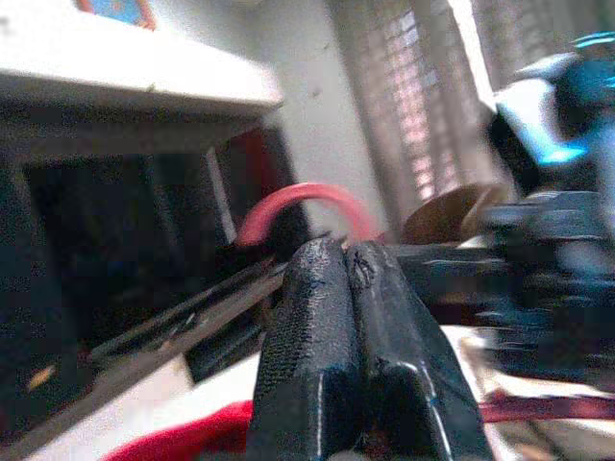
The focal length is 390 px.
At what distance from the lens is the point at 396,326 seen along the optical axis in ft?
0.207

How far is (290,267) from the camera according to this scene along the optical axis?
81 millimetres

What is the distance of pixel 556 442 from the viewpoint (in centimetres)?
35.0

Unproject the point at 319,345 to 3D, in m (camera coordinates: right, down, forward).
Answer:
(0.001, 0.018, 0.059)

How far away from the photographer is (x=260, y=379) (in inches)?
2.45

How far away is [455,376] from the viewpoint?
6.0 centimetres

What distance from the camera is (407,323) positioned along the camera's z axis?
0.209ft

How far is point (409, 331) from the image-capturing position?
0.062 m

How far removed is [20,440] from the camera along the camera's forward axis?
93.5 cm

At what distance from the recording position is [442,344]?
6.3 cm
